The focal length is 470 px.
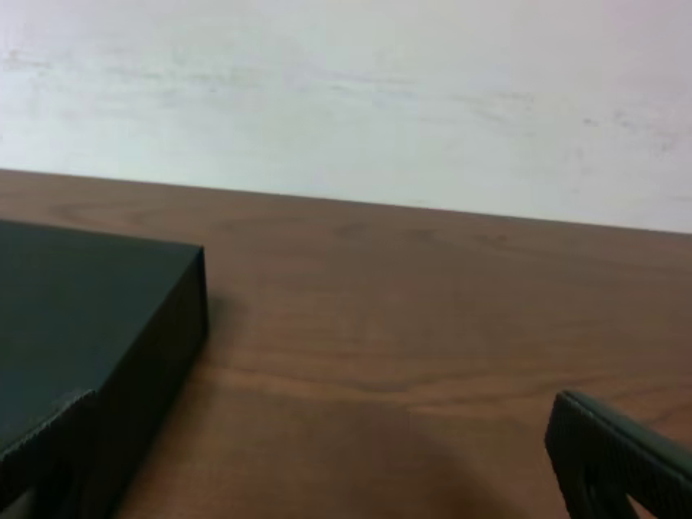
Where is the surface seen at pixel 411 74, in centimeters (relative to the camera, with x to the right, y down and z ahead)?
(7.5, -21.5, 54.5)

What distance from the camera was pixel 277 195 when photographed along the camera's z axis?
24.00 inches

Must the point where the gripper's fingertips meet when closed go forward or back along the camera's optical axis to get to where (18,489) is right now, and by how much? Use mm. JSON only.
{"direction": "back", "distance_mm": 27}

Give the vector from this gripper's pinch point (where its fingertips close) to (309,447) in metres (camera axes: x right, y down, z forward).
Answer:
(-0.018, 0.081, 0.192)

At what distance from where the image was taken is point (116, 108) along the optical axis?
1.875 feet

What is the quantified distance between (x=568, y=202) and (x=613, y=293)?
0.177 meters

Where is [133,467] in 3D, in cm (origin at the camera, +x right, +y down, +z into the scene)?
(-11.7, 11.4, 25.0)

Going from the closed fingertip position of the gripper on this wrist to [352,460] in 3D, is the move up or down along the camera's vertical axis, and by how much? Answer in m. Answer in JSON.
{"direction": "down", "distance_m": 0.087}

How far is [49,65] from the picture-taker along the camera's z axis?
547 millimetres

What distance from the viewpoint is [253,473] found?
0.876ft

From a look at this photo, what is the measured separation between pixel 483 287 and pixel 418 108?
0.236 metres

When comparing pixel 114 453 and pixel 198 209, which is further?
pixel 198 209

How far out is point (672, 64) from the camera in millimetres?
533

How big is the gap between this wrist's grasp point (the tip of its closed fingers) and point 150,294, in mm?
206

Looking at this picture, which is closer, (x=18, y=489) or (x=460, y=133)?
(x=18, y=489)

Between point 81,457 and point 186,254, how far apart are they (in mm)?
238

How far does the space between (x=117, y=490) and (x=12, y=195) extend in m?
0.460

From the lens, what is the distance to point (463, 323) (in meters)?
0.412

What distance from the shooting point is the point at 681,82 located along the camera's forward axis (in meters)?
0.542

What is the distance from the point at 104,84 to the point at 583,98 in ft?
1.880

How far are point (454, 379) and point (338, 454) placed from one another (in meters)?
0.112

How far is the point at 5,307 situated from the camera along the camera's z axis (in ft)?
0.810

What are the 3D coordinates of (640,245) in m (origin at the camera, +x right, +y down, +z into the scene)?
(0.358, -0.017, 0.584)

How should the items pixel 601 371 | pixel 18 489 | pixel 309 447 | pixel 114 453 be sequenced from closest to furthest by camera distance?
pixel 18 489 < pixel 114 453 < pixel 309 447 < pixel 601 371

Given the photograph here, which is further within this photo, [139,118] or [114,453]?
[139,118]

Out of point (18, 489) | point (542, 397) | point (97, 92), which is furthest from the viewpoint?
point (97, 92)

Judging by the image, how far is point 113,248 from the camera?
309 mm
